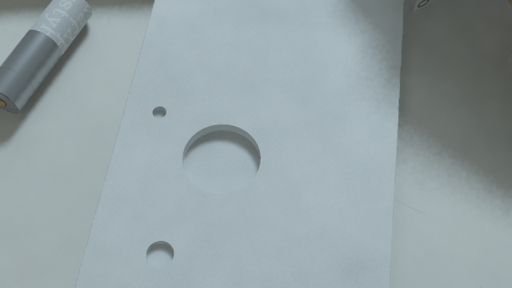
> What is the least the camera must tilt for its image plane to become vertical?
approximately 61 degrees
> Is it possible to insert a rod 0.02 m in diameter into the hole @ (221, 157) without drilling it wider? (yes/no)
yes
